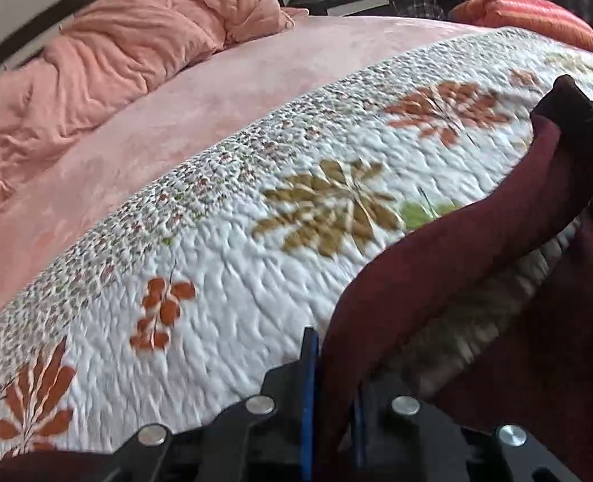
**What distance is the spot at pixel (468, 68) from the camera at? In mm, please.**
475 mm from the camera.

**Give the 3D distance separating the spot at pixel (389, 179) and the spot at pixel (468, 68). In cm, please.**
It comes to 33.1 cm.

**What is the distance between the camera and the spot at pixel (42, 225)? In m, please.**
The camera is 0.548 m from the spot at pixel (42, 225).

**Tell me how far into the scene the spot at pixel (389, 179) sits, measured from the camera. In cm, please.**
The spot at pixel (389, 179) sits about 32.7 cm away.

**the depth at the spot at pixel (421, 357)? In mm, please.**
About 200 mm.

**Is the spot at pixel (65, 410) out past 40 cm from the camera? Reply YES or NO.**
NO.

